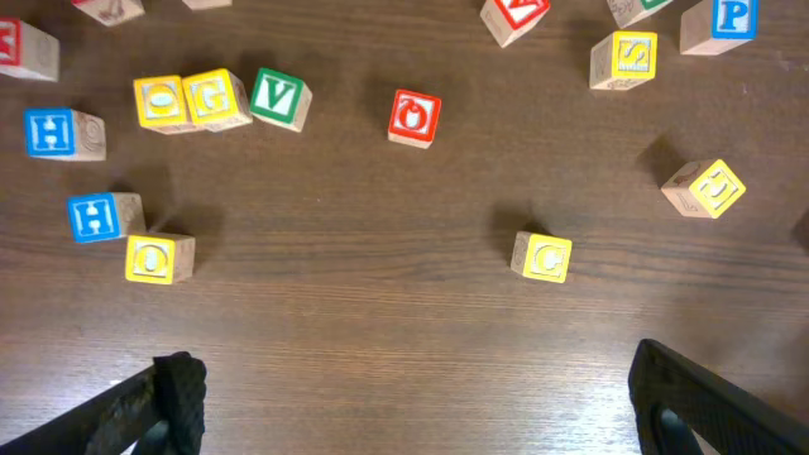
What left-right shift would put the TCP in line with the yellow block at column 633, row 44?
A: left 161 mm
B: right 161 mm
Answer: B
How much more forward travel do the fingers need to be level with the yellow block at column 633, row 44?
A: 242 mm
B: 95 mm
C: 152 mm
Answer: A
In the robot's wrist image, does the tool tip move up or down to aim at the yellow block at column 633, row 44?
A: up
B: down
Answer: A
